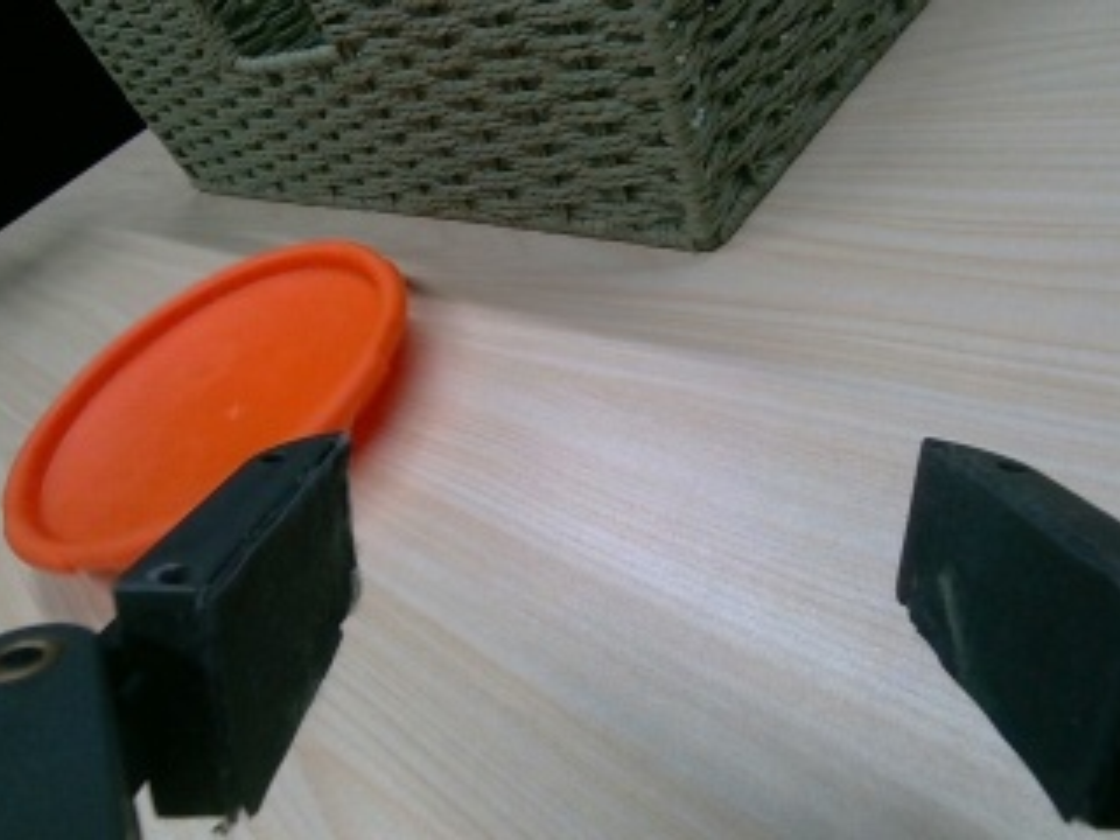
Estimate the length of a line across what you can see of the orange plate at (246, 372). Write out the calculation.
Physical size ≈ 14.8 cm
Edges: (3, 526), (396, 277)
Size in pixels = √((396 − 3)² + (526 − 277)²) = 465 px
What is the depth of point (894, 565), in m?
0.151
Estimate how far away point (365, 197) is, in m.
0.349
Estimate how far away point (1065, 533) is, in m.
0.071
